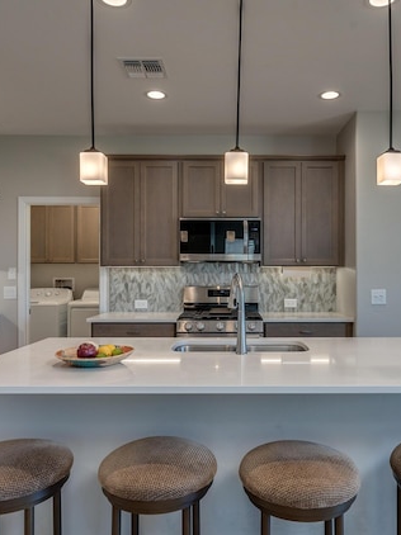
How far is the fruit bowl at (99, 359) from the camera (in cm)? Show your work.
Opposite edges: (54, 355), (134, 350)
Actual size ≈ 33.3 cm
Size in the image = √((134 - 54)² + (355 - 350)²) = 80 px
Focal length ≈ 430 px
Depth = focal length × actual size / size in the image = 430 × 33.3 / 80 = 179.0 cm
